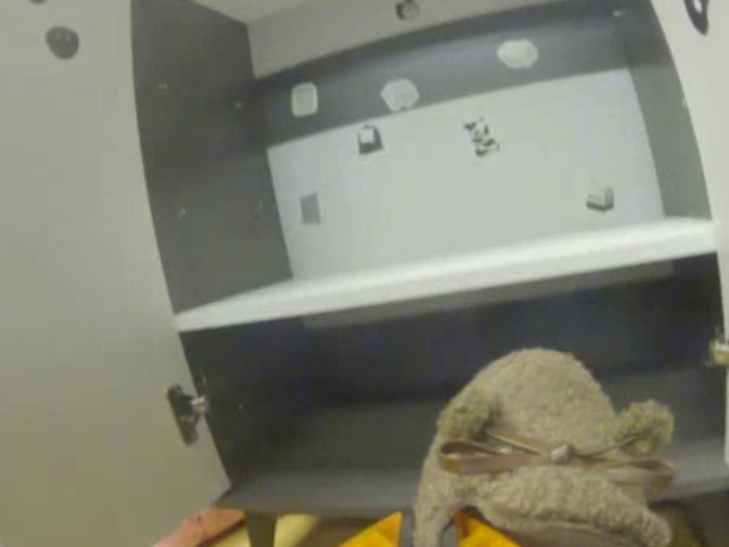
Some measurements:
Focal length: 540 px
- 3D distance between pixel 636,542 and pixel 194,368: 45 centimeters
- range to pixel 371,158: 69 centimeters
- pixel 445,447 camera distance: 15 centimeters
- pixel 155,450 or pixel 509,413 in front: pixel 509,413
